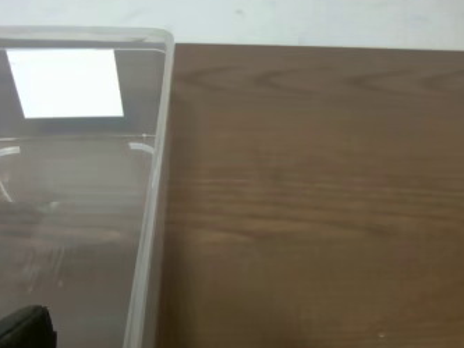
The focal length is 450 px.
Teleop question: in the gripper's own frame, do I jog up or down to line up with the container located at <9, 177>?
down

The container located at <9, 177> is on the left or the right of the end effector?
left

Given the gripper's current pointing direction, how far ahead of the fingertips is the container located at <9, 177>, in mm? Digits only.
244

